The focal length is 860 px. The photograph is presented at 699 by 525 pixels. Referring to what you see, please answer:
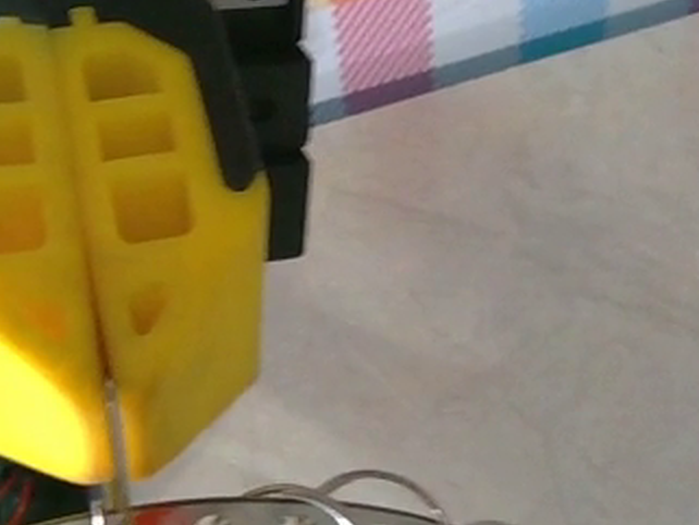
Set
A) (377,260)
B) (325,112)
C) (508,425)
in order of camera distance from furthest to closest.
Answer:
(325,112) → (377,260) → (508,425)

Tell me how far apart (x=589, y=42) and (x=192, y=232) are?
32.56 inches

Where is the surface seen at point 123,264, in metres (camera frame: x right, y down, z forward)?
(-0.027, 0.000, 0.100)

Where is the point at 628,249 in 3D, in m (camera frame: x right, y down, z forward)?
(0.180, -0.008, 0.587)

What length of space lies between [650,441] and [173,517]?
419mm

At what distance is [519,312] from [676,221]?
5.28 inches

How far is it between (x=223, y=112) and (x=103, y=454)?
1.94 inches

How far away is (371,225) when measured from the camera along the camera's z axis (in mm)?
636

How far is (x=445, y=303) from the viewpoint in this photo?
566mm

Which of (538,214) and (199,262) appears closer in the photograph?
(199,262)

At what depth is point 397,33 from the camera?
787 mm

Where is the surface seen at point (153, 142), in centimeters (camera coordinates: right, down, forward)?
(-2.7, -1.6, 11.5)

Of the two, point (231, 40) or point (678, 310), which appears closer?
point (231, 40)

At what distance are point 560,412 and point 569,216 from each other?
17.3 cm

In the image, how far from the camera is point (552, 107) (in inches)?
28.46

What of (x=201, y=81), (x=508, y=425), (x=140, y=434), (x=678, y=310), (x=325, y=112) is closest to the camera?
(x=140, y=434)

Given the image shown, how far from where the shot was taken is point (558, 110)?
2.369 ft

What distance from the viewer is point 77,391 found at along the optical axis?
90 mm

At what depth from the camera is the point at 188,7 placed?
0.420ft

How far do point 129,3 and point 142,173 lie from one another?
34mm

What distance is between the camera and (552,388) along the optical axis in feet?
1.658

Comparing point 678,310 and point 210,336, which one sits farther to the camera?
point 678,310

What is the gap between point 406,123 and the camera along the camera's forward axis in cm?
73.3
